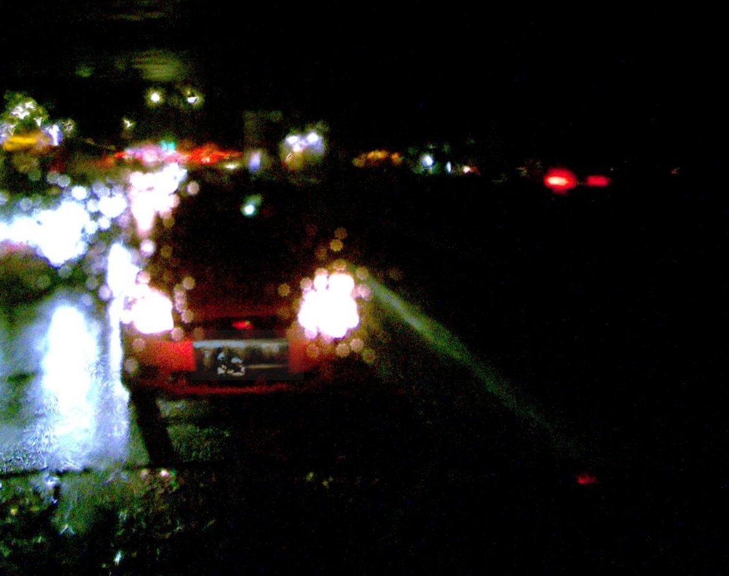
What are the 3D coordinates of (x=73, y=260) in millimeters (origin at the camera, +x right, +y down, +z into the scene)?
(-4237, -316, 7738)

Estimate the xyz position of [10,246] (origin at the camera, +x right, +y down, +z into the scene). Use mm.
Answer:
(-4984, -477, 7303)

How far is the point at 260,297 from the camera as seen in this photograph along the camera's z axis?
12.4 ft

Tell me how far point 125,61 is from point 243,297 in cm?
1575

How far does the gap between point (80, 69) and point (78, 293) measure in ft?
44.3

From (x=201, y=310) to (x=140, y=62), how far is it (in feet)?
52.4

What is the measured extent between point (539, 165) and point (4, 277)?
47313 millimetres

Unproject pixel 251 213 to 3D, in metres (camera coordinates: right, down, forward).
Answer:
(-1.03, -0.64, 5.00)

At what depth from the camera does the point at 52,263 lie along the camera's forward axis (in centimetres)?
760

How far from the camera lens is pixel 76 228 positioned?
7.83 metres

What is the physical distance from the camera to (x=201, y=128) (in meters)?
66.1

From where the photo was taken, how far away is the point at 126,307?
387 cm

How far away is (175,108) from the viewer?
67.6m

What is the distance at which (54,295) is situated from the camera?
747 cm

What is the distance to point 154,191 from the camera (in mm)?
32480

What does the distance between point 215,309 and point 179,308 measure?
23cm

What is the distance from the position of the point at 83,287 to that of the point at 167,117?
231 ft

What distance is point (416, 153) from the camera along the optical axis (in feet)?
213
